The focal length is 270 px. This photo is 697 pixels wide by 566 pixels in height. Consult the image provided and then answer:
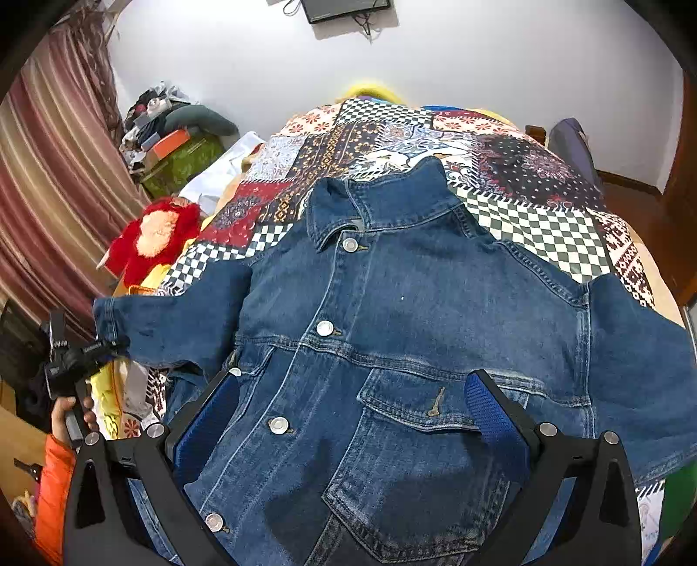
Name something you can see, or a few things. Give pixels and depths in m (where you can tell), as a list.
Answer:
- blue denim jacket (414,339): 0.229 m
- chest pocket (414,405): 0.189 m
- patchwork quilt (435,143): 0.393 m
- red plush toy (151,234): 0.529 m
- striped curtain (49,182)

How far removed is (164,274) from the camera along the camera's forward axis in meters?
0.44

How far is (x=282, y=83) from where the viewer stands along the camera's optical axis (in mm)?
1131

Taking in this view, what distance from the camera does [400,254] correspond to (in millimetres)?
281

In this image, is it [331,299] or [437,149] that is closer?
[331,299]

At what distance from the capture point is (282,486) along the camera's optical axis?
0.15 m

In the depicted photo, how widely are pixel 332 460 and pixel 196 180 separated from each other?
994mm

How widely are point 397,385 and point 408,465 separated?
68 millimetres

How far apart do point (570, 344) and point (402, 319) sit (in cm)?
16.0

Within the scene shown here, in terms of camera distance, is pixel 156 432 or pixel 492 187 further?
pixel 492 187

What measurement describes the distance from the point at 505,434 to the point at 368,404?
5.57 inches

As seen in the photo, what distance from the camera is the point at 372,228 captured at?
0.30 m

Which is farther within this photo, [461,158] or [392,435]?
[461,158]

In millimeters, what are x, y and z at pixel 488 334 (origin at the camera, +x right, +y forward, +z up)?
(119, 209, -35)

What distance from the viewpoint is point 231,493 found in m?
0.14

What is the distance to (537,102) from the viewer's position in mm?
881

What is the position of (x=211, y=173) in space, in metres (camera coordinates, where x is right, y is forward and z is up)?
(-0.514, 0.816, 0.439)

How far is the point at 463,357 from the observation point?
0.20m
